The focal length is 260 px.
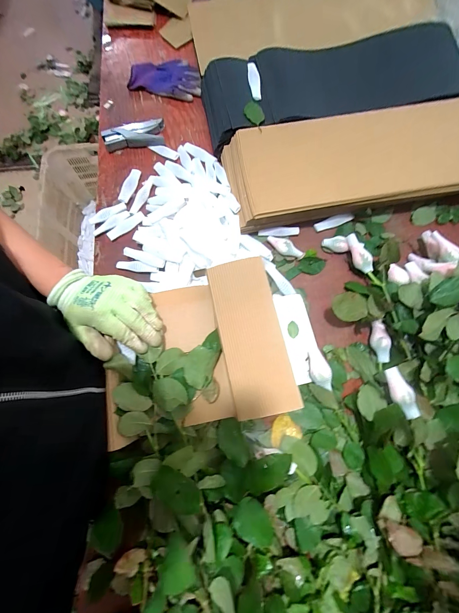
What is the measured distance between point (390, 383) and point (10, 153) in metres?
2.442

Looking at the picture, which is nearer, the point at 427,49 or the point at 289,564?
the point at 289,564

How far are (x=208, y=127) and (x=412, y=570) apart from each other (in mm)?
934

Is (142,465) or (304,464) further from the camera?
(304,464)

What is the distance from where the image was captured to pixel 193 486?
0.298 metres

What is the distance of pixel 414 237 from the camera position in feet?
1.969

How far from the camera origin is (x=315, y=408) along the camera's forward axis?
1.588 ft

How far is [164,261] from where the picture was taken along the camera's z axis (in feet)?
1.797

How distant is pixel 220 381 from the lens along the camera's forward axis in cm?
39.7

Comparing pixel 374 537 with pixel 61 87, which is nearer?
pixel 374 537

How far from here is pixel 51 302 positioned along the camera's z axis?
0.354 metres

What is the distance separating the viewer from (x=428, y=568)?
0.363 metres

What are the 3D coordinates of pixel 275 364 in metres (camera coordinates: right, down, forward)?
(0.059, 0.075, 0.342)

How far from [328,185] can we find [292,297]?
1.244 feet

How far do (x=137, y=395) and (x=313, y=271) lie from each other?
0.424 m

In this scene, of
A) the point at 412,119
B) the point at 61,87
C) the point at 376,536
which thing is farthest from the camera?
the point at 61,87

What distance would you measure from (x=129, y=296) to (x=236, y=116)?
1.629 feet

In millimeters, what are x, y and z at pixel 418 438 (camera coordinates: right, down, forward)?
(290, 202, 406)

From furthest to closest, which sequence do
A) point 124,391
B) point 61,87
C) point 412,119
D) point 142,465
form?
point 61,87, point 412,119, point 124,391, point 142,465

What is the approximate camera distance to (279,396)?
327 mm

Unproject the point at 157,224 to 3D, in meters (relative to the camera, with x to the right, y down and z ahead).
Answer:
(-0.156, -0.178, 0.577)

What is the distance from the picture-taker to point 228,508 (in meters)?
0.354

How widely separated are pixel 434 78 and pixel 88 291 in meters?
1.041
